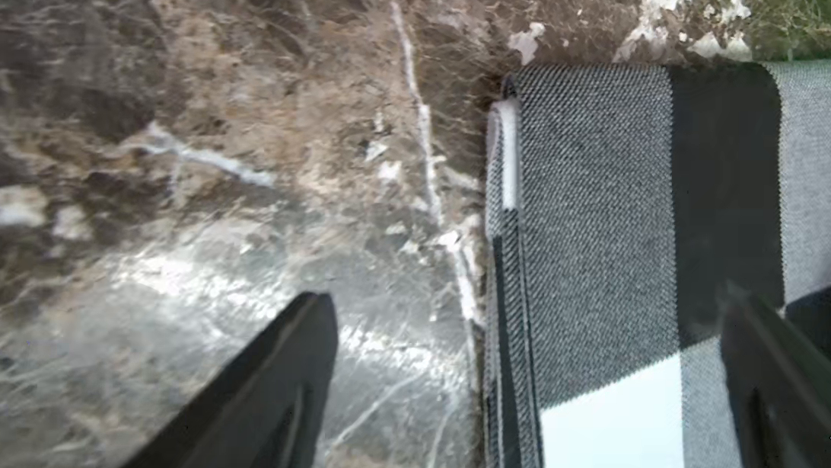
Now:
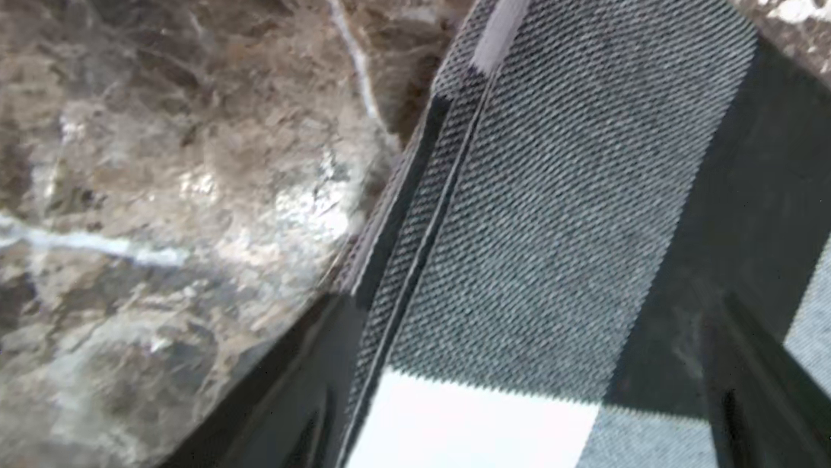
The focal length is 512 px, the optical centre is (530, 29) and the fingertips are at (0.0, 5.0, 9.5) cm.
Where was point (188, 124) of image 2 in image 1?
[291, 79]
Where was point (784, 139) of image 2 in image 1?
[719, 122]
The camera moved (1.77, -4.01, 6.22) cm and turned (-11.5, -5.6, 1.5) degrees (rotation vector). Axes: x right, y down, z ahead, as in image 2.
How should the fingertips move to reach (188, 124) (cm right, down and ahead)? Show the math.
Same point in image 1: (291, 79)
Lens distortion: small
Corrected for the turn = (291, 79) rotated by (11.5, 5.6, -1.5) degrees = (350, -19)
Shift in x = 350 - 188 = 162 px
Pixels from centre = 350 - 530 = -180 px
Depth = (focal length * move right - pixels from centre * move ahead) / shift = (512 * 1.77 - (-180) * 6.22) / 162 = (906.24 - (-1119.6)) / 162 = 2025.84 / 162 = 12.5 cm
Right of the camera = (x - centre x) * depth / focal length = (188 - 530) * 12.5 / 512 = -8.3 cm
Down from the camera = (y - centre y) * depth / focal length = (124 - 29) * 12.5 / 512 = 2.3 cm
From the fingertips = (right, down, depth) - fingertips = (-8.3, 2.3, 12.5) - (0.0, 5.0, 9.5) = (-8.3, -2.7, 3.0) cm
Is that point where the fingertips would close? no
